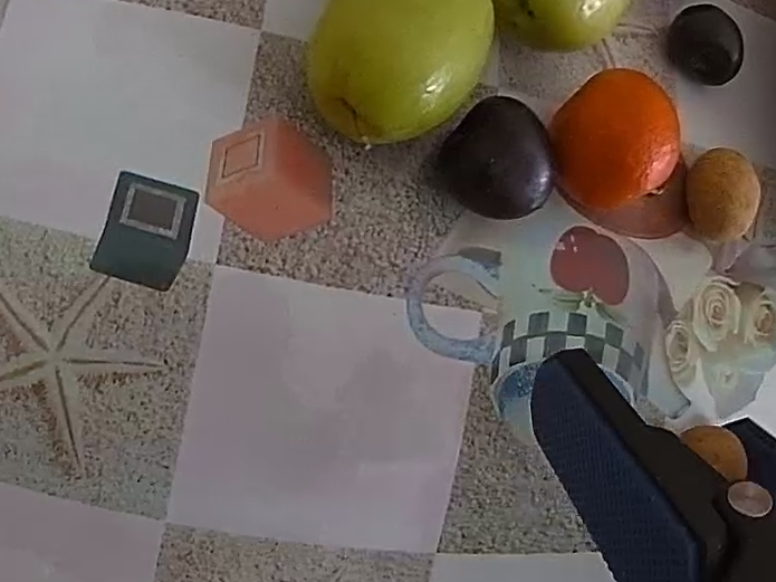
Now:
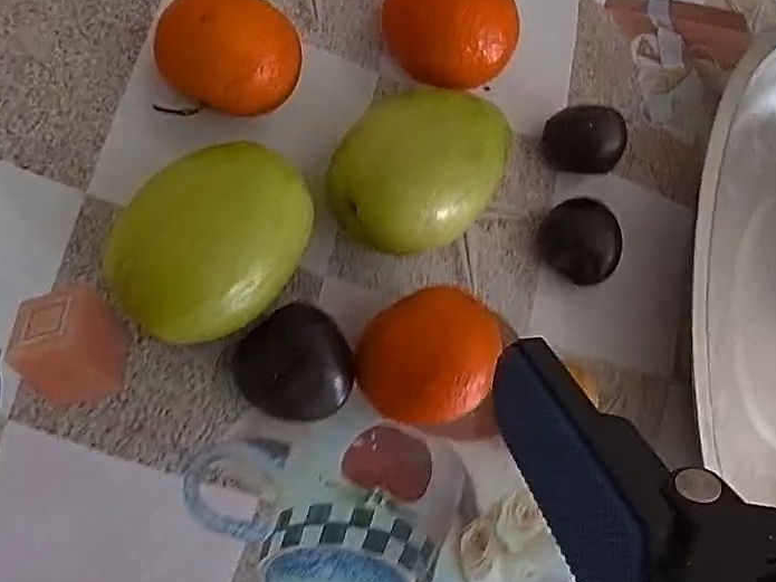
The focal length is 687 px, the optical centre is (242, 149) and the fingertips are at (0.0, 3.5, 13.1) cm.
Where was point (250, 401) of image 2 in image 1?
[462, 204]
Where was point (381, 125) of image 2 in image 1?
out of view
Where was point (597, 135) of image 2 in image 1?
out of view
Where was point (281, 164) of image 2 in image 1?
out of view
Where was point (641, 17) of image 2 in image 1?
out of view
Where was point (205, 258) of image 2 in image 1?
[423, 34]
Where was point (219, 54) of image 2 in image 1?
out of view
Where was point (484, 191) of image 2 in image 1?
out of view
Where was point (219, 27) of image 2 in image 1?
out of view
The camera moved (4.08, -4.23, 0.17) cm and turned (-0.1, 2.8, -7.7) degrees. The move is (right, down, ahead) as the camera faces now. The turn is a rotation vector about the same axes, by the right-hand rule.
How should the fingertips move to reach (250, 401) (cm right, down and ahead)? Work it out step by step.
In image 1: (462, 204)
Lens distortion: small
Without the rotation = (462, 204) rotated by (0.1, -2.8, 7.7) degrees = (417, 228)
Shift in y = 228 − 401 = -173 px
Pixels from centre = 228 − 149 = 79 px
Depth = (focal length × move down − pixels from centre × move ahead) ÷ shift = (687 × (-4.23) − 79 × 0.17) ÷ (-173) = (-2906.01 − 13.43) ÷ (-173) = -2919.44 ÷ (-173) = 16.9 cm
Right of the camera ≈ 0.2 cm
Down from the camera ≈ 6.5 cm
From the fingertips = (right, down, depth) − fingertips = (0.2, 6.5, 16.9) − (0.0, 3.5, 13.1) = (0.2, 3.0, 3.8) cm
Between the fingers? no
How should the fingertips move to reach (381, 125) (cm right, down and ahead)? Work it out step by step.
In image 1: out of view, so can't triangulate
Estimated depth ≈ 16.3 cm
Right of the camera = (x − centre x) × depth ÷ focal length = (381 − 242) × 16.3 ÷ 687 = 3.3 cm
Down from the camera = (y − centre y) × depth ÷ focal length = (125 − 149) × 16.3 ÷ 687 = -0.6 cm
From the fingertips = (right, down, depth) − fingertips = (3.3, -0.6, 16.3) − (0.0, 3.5, 13.1) = (3.3, -4.1, 3.2) cm
Between the fingers? no
